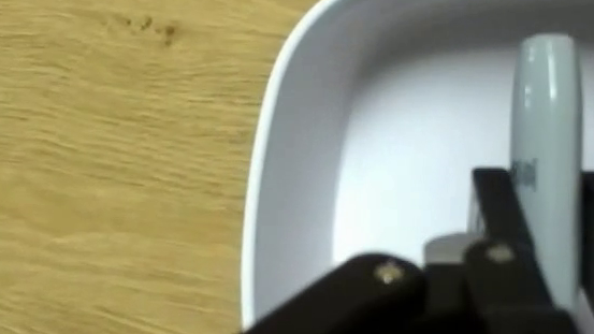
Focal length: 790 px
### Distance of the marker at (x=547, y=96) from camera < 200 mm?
yes

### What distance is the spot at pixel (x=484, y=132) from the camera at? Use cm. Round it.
26 cm

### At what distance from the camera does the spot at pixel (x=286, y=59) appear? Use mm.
216 mm

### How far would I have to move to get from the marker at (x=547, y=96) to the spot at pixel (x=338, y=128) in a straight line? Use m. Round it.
0.11 m

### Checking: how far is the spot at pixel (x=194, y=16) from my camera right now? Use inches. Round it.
12 in

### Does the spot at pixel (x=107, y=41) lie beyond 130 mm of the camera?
yes

